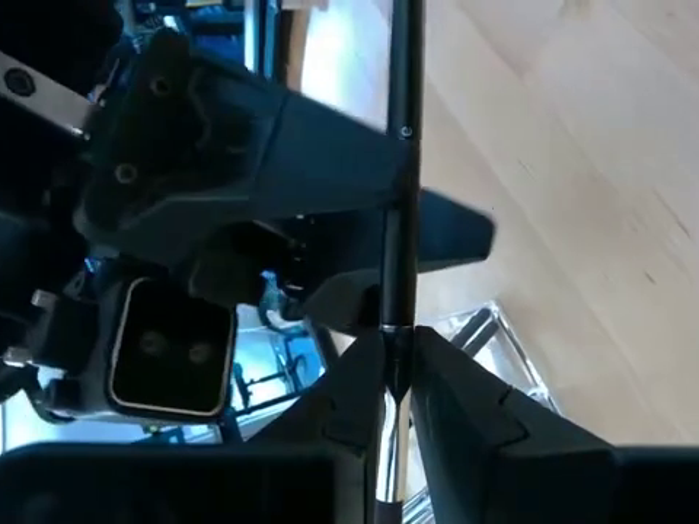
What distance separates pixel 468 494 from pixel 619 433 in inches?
7.28

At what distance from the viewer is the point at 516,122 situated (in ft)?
0.769

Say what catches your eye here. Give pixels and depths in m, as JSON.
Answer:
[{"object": "thin makeup brush", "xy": [399, 219], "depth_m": 0.098}]

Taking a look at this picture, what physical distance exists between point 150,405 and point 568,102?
20.0 centimetres

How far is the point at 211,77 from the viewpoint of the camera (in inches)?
4.34

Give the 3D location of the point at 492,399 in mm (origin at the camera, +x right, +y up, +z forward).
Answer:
(22, -21, 71)

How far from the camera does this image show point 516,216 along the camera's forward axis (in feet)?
0.821

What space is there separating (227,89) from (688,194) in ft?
0.509

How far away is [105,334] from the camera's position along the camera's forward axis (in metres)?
0.147

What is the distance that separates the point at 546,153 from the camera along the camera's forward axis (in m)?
0.219

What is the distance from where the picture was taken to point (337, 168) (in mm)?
98

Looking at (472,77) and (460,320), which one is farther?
(460,320)

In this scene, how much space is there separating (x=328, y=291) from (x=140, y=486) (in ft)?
0.394

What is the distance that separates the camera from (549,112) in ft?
0.696

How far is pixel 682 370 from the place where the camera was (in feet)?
0.582

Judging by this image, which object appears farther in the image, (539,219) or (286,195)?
(539,219)

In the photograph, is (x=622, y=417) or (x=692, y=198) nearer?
(x=692, y=198)

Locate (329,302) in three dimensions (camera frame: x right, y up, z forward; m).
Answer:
(-0.007, -0.014, 0.160)
